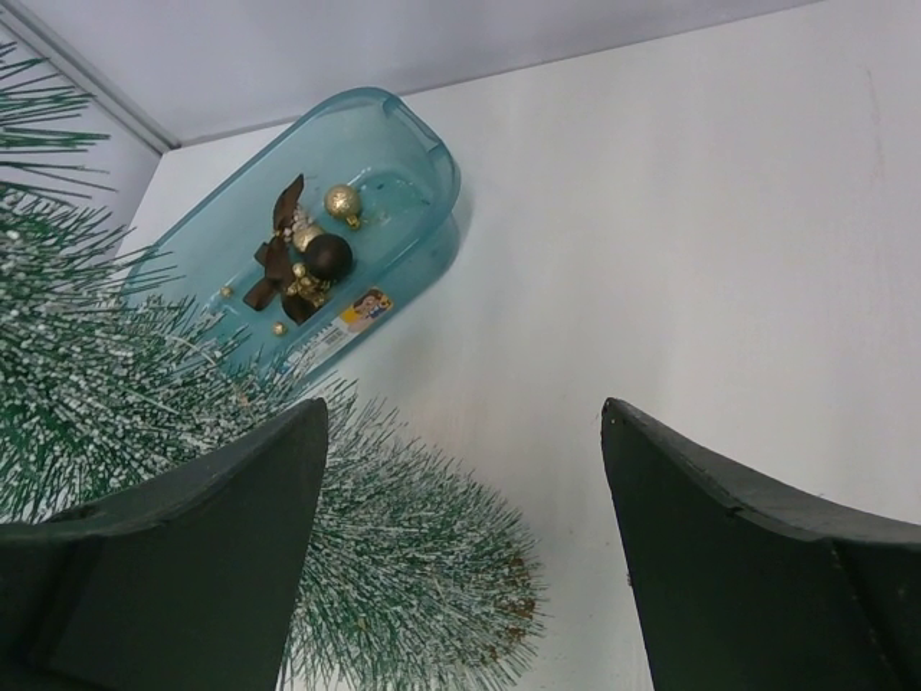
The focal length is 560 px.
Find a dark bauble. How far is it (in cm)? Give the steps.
Location: (327, 258)
Endpoints: (307, 246), (351, 268)
Span in the image = sqrt((351 - 307)**2 + (268 - 246)**2) = 49 px
Actual span ~ 4.8 cm
Distance = focal length * actual span / span in the image = 560 * 4.8 / 49 = 54.9 cm
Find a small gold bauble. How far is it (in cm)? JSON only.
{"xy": [343, 202], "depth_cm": 58.2}
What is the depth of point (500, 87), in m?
0.608
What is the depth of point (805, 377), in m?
0.364
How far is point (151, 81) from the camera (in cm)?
75.7
